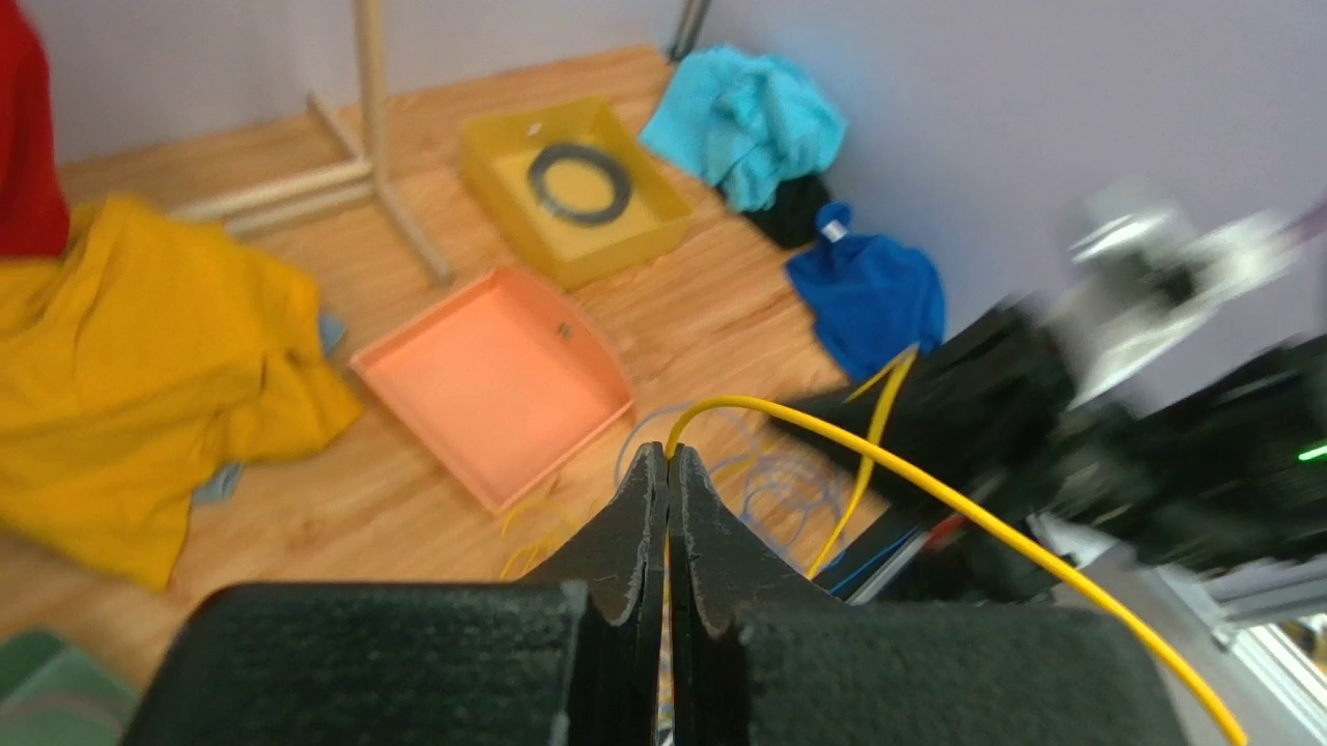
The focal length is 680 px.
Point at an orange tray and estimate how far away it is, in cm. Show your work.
Location: (495, 374)
Edge pixels: (421, 439), (580, 311)
Span in pixels = √((580 − 421)² + (439 − 311)²) = 204 px
Real span ≈ 17.8 cm
Depth = focal length × real span ÷ span in pixels = 680 × 17.8 ÷ 204 = 59.3 cm
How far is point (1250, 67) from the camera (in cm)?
56.0
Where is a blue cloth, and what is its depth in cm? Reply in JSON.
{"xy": [743, 127], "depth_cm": 81.6}
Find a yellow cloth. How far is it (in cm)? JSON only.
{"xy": [168, 379], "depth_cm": 42.9}
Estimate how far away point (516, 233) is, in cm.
70.0
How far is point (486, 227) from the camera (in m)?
0.718
